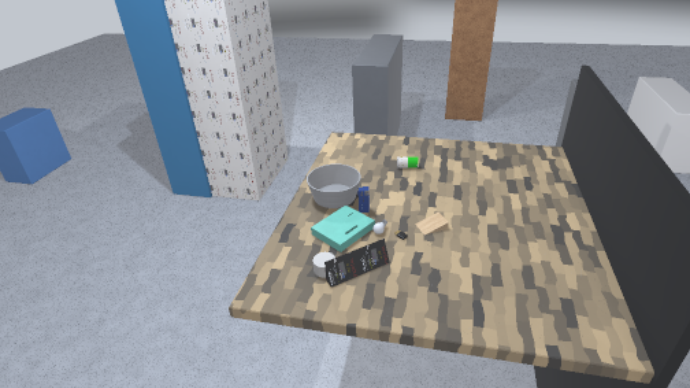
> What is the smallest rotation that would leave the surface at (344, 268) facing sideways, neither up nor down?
around 24°
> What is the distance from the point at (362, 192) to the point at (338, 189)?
around 13.5 cm
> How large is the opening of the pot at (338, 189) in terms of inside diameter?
around 13.6 cm
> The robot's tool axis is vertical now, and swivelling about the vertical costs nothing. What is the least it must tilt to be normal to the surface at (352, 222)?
around 1°
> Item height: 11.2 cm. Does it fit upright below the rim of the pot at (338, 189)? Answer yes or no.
no
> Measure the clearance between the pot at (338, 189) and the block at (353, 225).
around 1.7 cm
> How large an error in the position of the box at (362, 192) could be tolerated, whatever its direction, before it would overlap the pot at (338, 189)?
around 1.6 cm
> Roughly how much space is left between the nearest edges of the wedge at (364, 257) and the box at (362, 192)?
around 16.6 cm
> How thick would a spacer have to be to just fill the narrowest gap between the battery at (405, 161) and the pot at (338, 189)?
around 15.4 cm
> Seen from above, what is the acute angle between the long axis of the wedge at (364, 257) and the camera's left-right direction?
around 28°
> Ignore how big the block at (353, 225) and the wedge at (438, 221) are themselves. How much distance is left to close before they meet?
around 9.8 cm
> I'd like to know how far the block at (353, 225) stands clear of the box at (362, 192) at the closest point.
around 1.9 cm
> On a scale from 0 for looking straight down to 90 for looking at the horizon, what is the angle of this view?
around 56°
